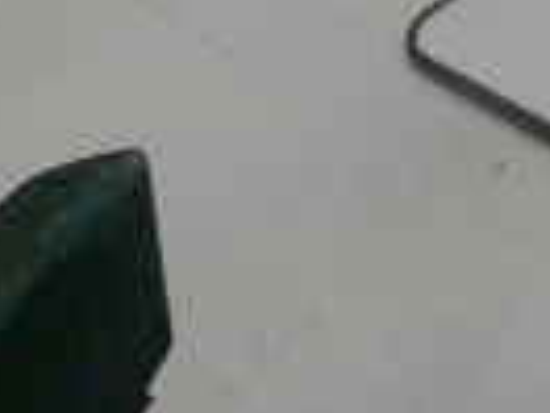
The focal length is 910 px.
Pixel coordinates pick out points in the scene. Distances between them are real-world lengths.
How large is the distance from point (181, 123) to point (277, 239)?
0.071m

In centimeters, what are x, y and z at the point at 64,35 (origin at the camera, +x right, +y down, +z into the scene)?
(-7.7, -6.4, 36.9)

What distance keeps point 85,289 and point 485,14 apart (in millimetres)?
214

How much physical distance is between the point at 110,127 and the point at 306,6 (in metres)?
0.078

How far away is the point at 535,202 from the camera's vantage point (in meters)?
0.219

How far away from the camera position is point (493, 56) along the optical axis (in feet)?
0.852

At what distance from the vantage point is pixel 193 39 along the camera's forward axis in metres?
0.332

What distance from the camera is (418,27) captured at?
28.3 cm

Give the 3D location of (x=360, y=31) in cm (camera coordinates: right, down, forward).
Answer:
(2.9, -5.7, 30.0)

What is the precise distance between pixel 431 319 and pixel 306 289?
0.116 ft

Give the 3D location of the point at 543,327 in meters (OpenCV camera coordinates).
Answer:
(0.059, 0.027, 0.192)

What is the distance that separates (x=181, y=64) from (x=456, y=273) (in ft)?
0.483

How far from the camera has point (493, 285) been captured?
20.5 centimetres

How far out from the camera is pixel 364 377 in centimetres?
20.2

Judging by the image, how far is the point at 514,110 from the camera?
0.786ft

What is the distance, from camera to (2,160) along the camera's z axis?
1.050 feet

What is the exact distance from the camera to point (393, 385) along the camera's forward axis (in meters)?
0.197

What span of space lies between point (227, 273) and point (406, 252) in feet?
0.160
